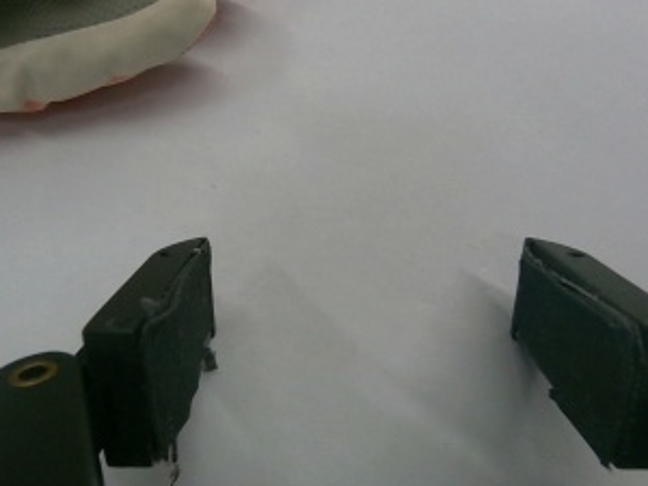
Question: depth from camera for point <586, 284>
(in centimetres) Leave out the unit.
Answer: 7.4

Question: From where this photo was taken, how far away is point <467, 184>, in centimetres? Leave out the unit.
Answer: 13.1

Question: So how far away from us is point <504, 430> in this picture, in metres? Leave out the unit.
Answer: 0.101

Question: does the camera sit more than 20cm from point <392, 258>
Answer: No.

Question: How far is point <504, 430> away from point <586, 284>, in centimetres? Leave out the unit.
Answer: 4.4

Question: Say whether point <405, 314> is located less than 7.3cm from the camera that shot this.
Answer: No.

